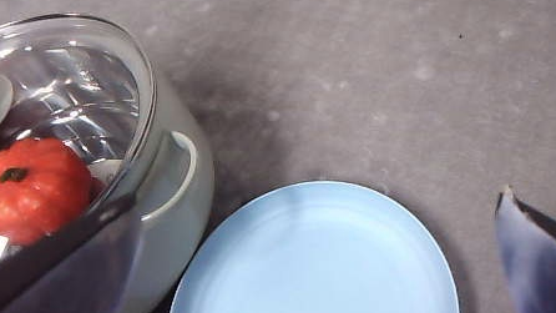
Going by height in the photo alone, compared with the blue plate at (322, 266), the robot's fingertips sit higher.
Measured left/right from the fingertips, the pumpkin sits 0.198m to the left.
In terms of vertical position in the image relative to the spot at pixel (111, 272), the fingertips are further up.
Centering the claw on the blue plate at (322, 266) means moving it 0.003m to the right and 0.196m down.
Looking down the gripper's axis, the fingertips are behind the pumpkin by 0.224m.
